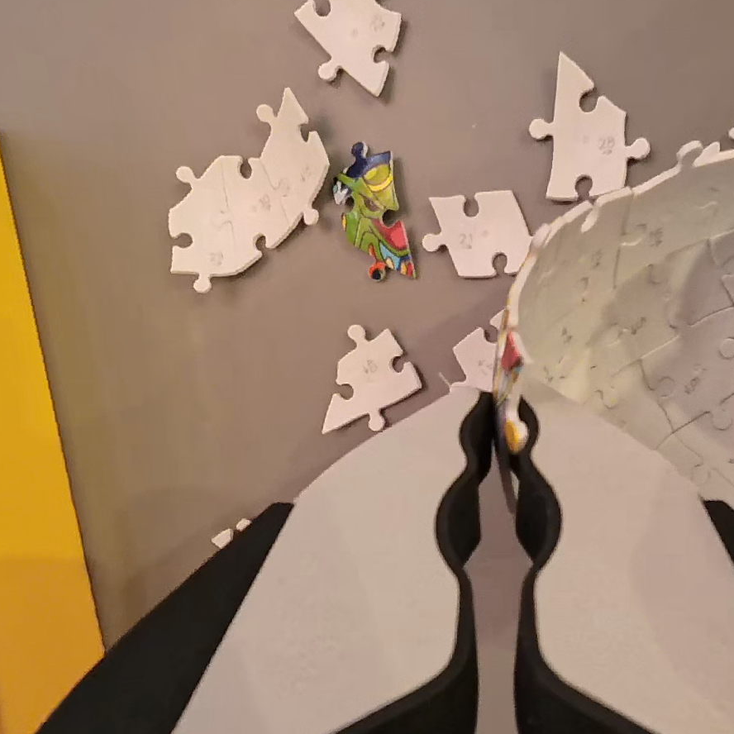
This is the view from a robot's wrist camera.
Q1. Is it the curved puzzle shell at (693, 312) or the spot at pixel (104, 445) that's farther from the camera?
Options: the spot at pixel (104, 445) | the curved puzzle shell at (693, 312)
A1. the spot at pixel (104, 445)

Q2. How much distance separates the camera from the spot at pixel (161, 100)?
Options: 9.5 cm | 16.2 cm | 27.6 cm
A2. 27.6 cm

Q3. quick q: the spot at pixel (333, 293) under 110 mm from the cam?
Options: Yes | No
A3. No

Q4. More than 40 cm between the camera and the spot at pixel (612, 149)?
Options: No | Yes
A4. No

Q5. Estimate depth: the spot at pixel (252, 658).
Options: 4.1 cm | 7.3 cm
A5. 7.3 cm

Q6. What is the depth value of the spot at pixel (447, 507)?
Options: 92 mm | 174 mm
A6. 92 mm

